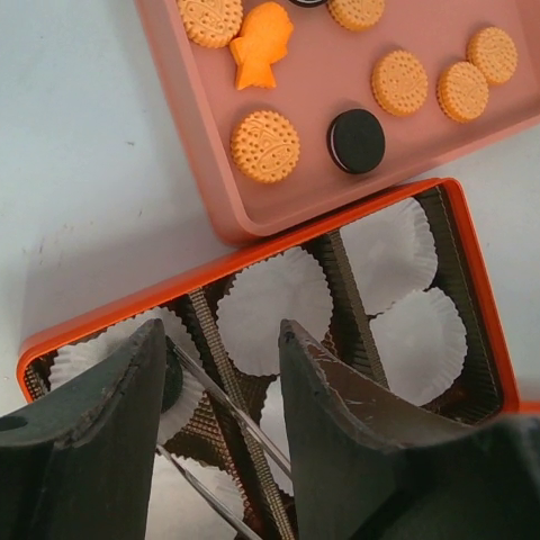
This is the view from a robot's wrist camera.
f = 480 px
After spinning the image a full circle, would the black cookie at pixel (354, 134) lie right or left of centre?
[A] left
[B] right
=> B
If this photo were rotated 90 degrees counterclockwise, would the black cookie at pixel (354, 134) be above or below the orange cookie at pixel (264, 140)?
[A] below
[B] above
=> B
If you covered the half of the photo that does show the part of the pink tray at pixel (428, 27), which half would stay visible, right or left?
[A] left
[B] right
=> A
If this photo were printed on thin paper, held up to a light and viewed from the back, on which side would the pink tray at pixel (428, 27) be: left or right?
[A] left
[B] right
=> A
